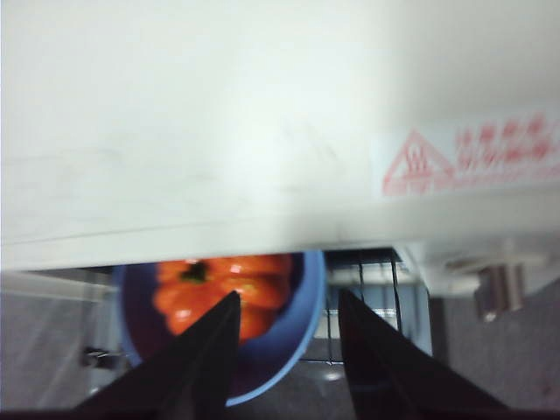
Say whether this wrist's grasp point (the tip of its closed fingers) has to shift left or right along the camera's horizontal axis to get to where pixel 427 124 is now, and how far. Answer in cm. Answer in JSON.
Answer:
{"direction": "right", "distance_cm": 3.9}

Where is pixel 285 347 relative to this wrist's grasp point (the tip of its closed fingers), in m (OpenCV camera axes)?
(-0.002, 0.040, 0.074)

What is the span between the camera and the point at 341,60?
128 mm

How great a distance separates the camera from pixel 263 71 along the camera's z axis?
5.46 inches

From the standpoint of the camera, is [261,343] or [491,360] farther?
[491,360]

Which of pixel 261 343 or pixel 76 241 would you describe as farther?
pixel 261 343

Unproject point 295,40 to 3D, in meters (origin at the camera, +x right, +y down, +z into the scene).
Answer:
(0.003, -0.058, 0.136)

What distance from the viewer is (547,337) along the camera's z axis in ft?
0.85

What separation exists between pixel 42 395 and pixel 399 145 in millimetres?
449

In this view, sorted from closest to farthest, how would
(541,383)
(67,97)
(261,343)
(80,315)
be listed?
(67,97) → (261,343) → (541,383) → (80,315)

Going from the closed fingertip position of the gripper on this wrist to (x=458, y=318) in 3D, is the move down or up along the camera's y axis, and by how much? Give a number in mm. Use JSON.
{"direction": "down", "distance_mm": 48}

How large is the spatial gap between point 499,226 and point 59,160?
16.8 cm

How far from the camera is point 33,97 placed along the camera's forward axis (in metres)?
0.18

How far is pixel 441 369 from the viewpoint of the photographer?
3.07 inches

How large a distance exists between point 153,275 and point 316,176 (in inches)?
6.12

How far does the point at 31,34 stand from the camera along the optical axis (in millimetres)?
196

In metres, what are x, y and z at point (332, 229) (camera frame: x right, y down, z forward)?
(0.014, 0.006, 0.118)

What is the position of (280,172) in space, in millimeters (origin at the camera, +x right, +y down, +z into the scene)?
(-2, -12, 128)

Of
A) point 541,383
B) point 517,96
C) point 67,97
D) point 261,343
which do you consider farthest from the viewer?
point 541,383

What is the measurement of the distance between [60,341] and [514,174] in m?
0.45

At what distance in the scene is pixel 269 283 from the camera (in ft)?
0.67

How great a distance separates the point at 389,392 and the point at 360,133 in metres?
0.07

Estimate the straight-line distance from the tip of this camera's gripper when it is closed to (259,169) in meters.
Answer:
0.04

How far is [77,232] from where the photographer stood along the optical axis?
157 millimetres

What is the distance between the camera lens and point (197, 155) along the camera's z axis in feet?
0.47

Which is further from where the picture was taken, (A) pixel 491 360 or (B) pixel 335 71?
(A) pixel 491 360
